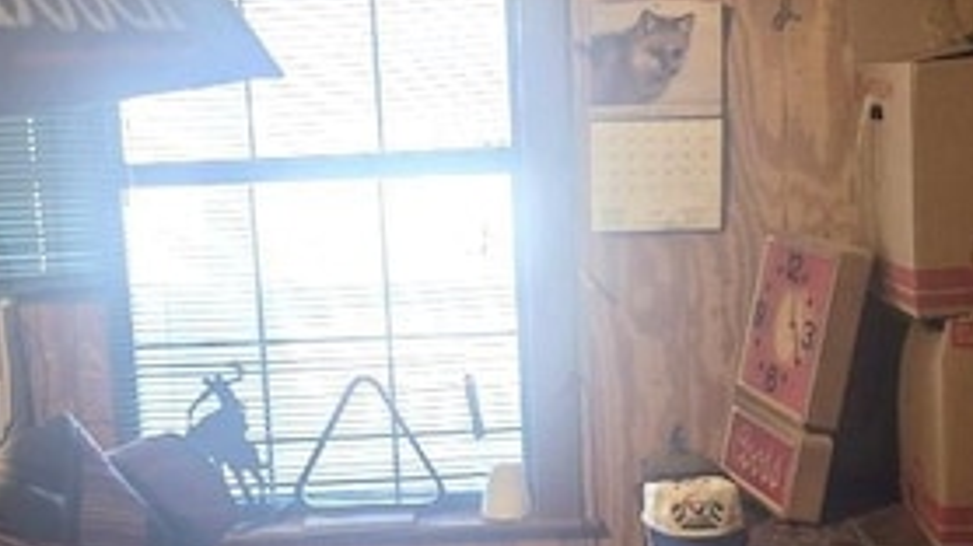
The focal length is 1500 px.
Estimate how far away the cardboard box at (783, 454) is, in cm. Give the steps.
Edge pixels: (721, 444), (829, 487)
Physical size ~ 20.8 cm
Size in pixels = sqrt((829 - 721)**2 + (487 - 444)**2) = 116 px
Depth = focal length * physical size / size in pixels = 1500 * 20.8 / 116 = 269.0 cm
